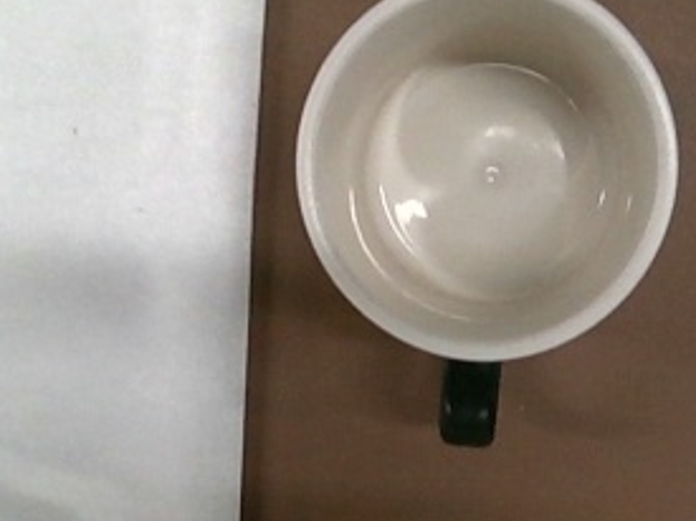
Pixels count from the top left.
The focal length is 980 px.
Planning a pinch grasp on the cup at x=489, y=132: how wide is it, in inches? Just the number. 3.7
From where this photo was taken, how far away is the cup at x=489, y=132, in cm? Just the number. 32.1
